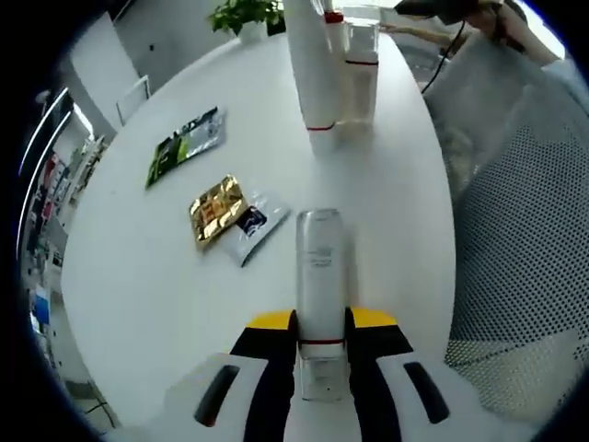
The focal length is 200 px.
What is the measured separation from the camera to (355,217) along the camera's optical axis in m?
0.15

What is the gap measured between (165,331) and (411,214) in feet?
0.82

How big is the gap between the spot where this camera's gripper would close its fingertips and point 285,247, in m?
0.04

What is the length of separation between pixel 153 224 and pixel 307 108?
0.715 ft

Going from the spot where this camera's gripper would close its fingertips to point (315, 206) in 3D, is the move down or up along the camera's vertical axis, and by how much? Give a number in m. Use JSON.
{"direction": "up", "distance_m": 0.066}

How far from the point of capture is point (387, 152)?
0.568 ft

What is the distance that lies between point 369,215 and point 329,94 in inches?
3.93

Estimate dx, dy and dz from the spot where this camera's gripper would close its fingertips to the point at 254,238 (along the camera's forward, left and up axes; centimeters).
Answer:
(2.6, 4.4, 4.1)

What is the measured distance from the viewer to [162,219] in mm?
180

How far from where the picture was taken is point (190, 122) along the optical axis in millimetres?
258

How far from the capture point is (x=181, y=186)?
7.69 inches

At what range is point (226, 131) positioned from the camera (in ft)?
0.73

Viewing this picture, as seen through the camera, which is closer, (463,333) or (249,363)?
(249,363)

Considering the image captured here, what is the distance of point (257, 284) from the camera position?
0.14 metres

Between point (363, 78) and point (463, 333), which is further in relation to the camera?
point (363, 78)

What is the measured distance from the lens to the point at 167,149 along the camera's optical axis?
0.23m

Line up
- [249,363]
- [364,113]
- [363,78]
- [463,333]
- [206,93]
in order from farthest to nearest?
[206,93] > [364,113] > [363,78] > [463,333] > [249,363]

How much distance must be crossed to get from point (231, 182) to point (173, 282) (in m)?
0.12

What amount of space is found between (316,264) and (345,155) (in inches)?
4.57

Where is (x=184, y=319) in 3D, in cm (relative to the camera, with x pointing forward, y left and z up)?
(13.1, 11.4, -8.3)

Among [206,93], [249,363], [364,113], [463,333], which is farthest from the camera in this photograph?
[206,93]

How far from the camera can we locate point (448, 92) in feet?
0.59

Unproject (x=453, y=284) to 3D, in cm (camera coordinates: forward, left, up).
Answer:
(11.6, -10.7, -4.5)

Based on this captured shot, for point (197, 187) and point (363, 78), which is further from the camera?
point (197, 187)

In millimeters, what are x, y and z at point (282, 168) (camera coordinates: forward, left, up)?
(180, 30, 54)

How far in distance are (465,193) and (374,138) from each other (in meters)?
0.11

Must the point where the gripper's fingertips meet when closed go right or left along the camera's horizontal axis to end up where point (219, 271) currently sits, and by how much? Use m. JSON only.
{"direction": "left", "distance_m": 0.075}
